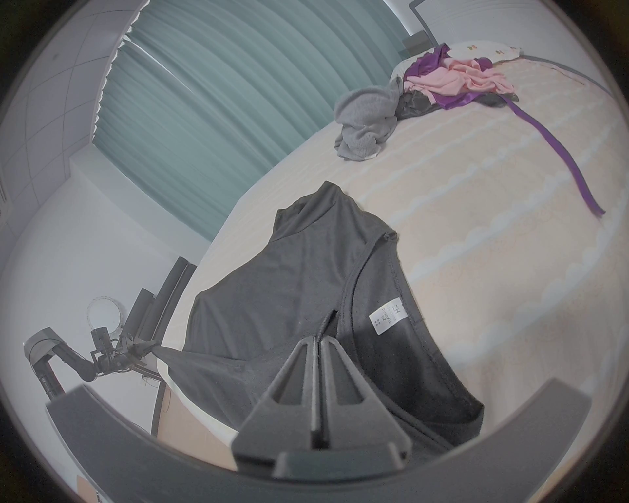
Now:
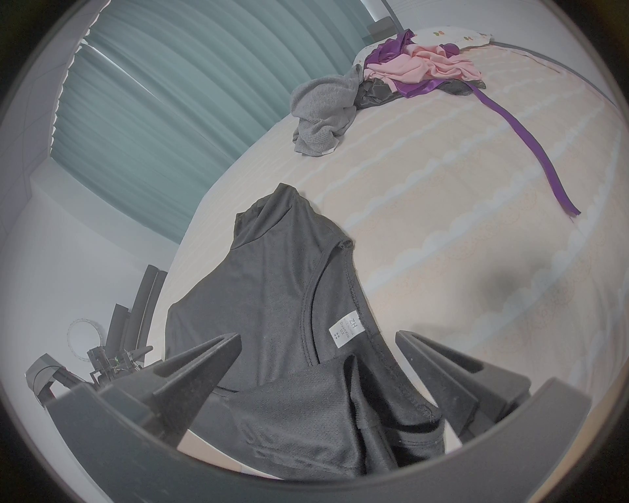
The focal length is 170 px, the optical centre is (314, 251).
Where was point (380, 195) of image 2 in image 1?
[423, 194]
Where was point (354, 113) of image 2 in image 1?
[395, 122]
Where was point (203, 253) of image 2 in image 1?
[239, 246]
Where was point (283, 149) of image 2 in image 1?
[325, 154]
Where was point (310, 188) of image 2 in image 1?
[353, 188]
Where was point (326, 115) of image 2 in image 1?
[369, 122]
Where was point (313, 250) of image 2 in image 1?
[357, 242]
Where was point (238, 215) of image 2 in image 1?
[279, 211]
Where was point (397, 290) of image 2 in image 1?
[441, 280]
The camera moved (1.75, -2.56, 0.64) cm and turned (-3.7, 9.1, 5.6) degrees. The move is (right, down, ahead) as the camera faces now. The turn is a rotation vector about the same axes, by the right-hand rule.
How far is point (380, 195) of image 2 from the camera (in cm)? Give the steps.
In image 1: (423, 194)
Lens distortion: too large to triangulate
Depth by eye ≈ 18.1 cm
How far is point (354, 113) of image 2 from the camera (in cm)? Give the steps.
In image 1: (395, 122)
Lens distortion: too large to triangulate
Depth by eye ≈ 32.2 cm
